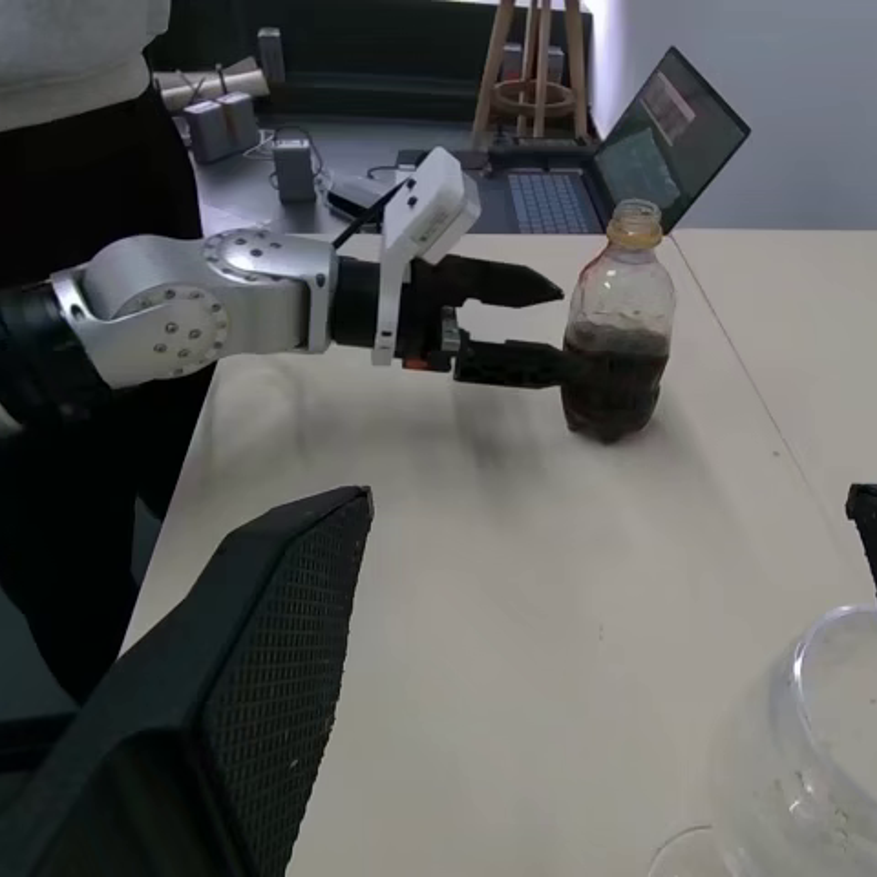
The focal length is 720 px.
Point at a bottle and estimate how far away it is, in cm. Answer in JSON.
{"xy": [623, 300], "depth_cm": 41.4}
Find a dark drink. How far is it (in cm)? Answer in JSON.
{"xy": [611, 401], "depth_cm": 44.9}
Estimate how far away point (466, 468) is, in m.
0.446
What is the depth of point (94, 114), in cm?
53.0
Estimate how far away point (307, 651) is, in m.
0.077
